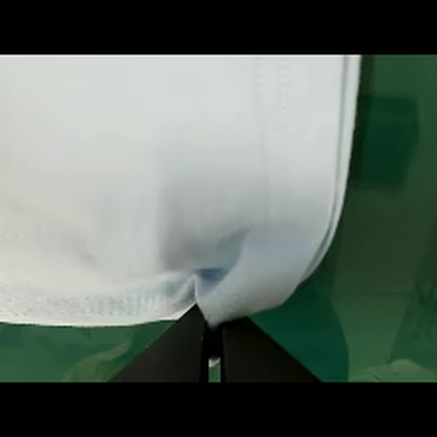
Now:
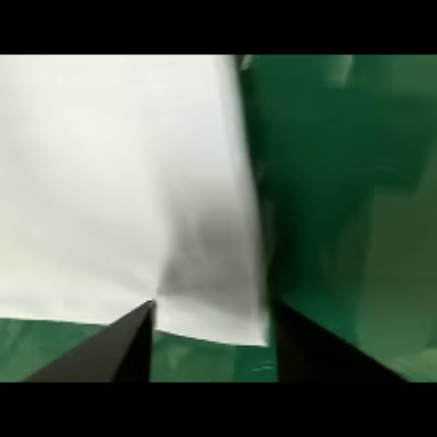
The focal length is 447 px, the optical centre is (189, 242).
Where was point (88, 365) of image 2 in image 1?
on the gripper
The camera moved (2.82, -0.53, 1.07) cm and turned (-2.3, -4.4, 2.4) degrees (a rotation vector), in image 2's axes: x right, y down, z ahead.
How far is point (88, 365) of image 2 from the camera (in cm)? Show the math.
Match in image 1: it moves with the camera, so can't triangulate
Depth by eye ~ 11.3 cm
